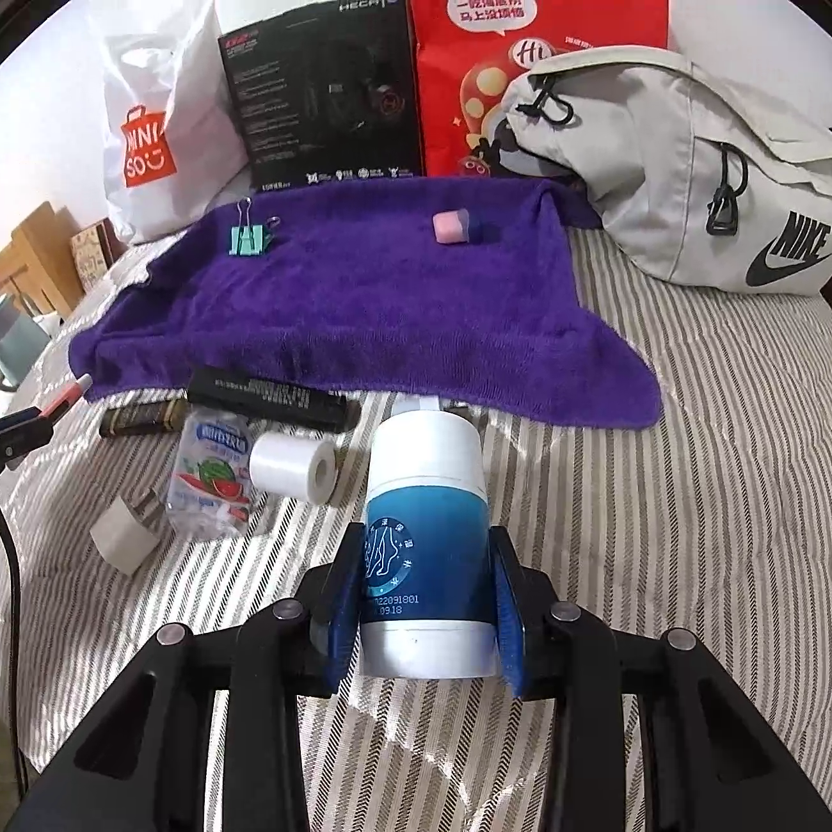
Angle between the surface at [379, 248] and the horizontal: 1 deg
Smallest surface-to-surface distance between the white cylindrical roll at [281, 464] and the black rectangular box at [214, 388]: 1.5 cm
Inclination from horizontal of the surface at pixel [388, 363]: 85 deg
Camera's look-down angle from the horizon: 53 deg
